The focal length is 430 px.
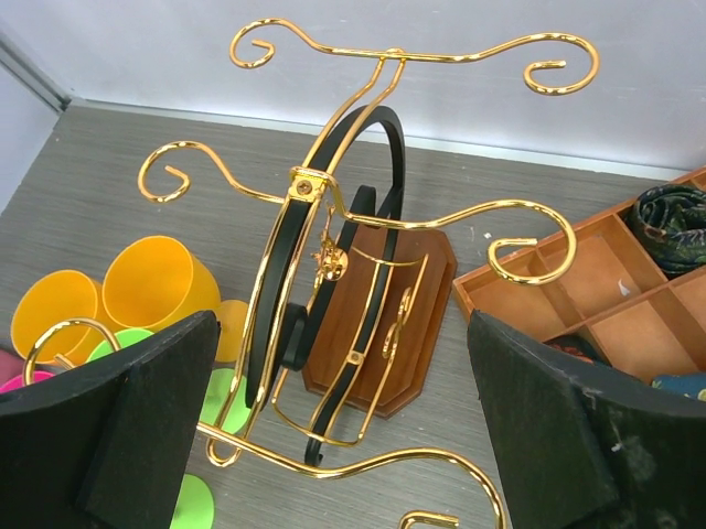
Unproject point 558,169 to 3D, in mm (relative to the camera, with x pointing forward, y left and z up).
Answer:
(507, -249, 118)

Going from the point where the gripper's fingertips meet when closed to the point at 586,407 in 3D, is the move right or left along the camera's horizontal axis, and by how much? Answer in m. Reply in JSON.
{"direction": "right", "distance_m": 0.045}

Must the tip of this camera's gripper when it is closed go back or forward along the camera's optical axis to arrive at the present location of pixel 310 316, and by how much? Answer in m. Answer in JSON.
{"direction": "forward", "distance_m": 0.124}

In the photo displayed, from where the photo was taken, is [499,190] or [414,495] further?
[499,190]

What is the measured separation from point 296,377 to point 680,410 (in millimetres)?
436

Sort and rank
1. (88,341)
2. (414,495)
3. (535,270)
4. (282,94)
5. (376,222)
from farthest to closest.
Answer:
1. (282,94)
2. (535,270)
3. (414,495)
4. (88,341)
5. (376,222)

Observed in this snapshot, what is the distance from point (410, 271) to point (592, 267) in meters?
0.19

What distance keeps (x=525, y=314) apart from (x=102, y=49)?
2.158ft

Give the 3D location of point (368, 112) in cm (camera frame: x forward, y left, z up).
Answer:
(24.5, -1.2, 8.9)

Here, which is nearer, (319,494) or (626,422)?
(626,422)

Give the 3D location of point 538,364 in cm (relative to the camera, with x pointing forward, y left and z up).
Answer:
(9.7, -4.3, -2.1)

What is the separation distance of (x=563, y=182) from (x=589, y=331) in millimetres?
195

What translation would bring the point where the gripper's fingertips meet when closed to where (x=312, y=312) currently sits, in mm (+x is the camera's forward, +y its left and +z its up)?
(127, 20, -9)

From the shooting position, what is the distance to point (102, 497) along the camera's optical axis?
0.08 metres

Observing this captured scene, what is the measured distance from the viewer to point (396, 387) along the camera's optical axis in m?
0.44

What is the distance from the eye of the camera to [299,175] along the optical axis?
0.703 feet

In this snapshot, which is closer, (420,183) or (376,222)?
(376,222)

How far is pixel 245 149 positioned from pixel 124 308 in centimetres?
31.7

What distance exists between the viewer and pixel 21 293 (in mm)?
594

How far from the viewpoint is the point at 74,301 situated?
41.1cm

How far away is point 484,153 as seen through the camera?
1.764 ft

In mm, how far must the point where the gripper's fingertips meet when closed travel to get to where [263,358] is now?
74

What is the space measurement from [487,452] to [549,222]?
0.847ft

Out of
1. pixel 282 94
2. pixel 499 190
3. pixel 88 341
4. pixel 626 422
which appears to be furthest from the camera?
pixel 282 94

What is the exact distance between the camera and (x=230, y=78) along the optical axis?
581mm

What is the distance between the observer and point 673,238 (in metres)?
0.38

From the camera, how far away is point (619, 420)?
0.223ft
